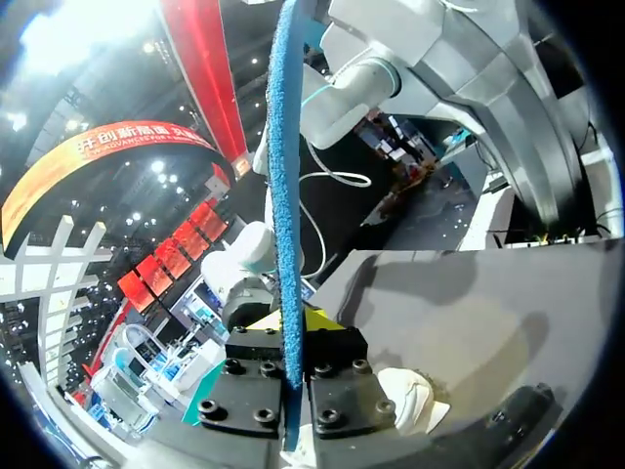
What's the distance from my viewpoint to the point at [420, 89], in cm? 35.4 cm.
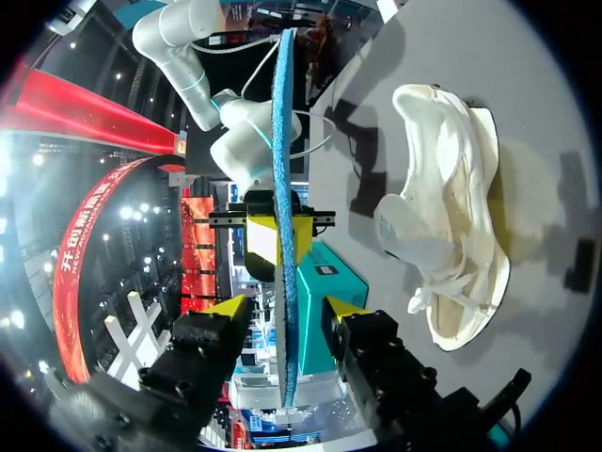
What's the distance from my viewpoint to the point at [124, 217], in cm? 394.8 cm.
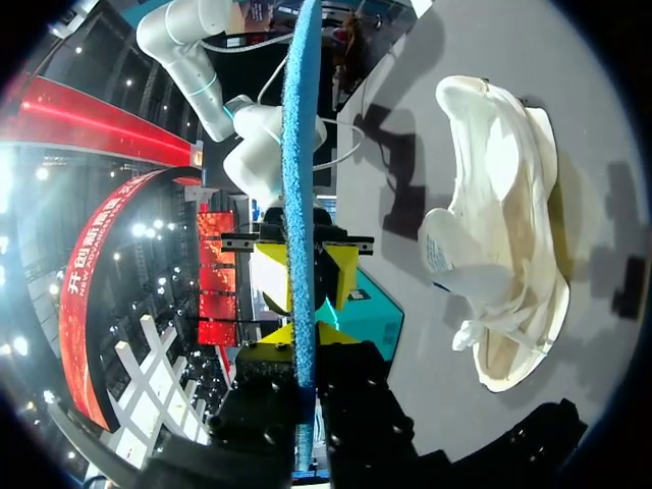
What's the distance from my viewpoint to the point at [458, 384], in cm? 21.3 cm.
